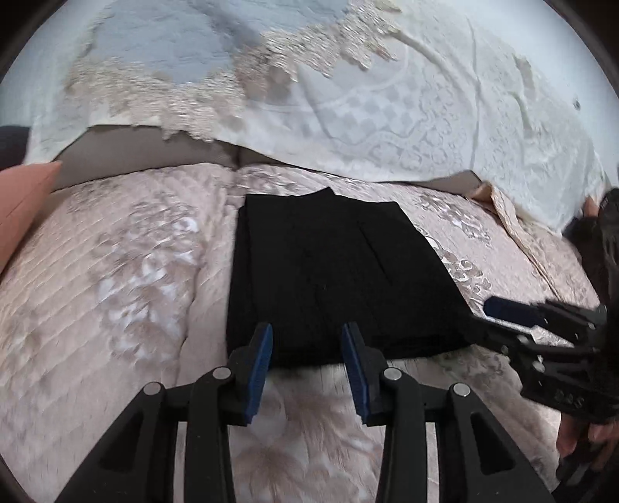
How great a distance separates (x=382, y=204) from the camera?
0.291 m

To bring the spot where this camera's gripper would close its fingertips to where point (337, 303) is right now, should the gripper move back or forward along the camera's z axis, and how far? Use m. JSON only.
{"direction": "forward", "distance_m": 0.038}

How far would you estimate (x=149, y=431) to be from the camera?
1.81 inches

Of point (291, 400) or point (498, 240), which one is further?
point (498, 240)

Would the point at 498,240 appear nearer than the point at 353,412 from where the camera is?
No

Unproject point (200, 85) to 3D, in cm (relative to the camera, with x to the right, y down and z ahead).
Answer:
(-17.9, -30.9, 28.8)

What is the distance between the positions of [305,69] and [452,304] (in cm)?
40.0

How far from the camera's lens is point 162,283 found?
20.9 centimetres

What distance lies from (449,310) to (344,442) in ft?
0.429

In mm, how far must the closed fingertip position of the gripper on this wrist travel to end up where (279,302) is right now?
41

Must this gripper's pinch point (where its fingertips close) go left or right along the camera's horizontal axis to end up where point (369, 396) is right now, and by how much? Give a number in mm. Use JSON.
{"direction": "right", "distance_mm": 22}

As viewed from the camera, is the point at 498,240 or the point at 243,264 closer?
the point at 243,264

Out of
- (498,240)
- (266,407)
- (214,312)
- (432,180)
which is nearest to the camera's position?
(266,407)

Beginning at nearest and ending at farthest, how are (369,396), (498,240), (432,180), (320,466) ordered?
(369,396) → (320,466) → (498,240) → (432,180)

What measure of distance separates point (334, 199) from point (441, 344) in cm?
20.3

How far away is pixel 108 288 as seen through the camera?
180 mm

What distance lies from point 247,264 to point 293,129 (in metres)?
0.283

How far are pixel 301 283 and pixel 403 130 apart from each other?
14.36 inches

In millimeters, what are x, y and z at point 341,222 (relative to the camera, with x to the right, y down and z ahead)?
(37, -46, 243)

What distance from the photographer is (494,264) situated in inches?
10.93

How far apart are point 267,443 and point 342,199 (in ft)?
0.869

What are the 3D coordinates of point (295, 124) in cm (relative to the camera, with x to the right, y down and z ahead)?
(-1.7, -24.2, 35.3)

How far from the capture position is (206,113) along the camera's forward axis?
0.320m

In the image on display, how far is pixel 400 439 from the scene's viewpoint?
4.8 centimetres

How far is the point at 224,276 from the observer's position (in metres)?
0.225

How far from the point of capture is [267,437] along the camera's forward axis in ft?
0.396

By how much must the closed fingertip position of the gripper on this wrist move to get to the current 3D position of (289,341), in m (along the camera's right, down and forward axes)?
(-0.010, 0.013, 0.015)
